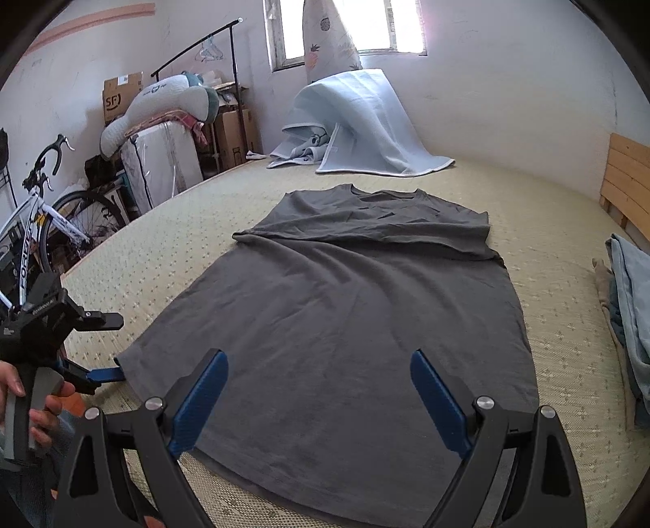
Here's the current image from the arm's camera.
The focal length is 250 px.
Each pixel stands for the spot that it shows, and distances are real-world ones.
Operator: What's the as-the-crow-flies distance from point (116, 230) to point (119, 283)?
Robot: 119.1cm
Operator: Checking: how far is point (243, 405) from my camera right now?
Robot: 20.7cm
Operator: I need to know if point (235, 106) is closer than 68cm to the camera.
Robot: no
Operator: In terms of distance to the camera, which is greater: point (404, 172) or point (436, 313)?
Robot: point (404, 172)
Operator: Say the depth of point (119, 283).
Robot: 39.4cm
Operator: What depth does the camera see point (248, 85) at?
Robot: 122.6cm
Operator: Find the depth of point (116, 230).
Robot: 115.2cm
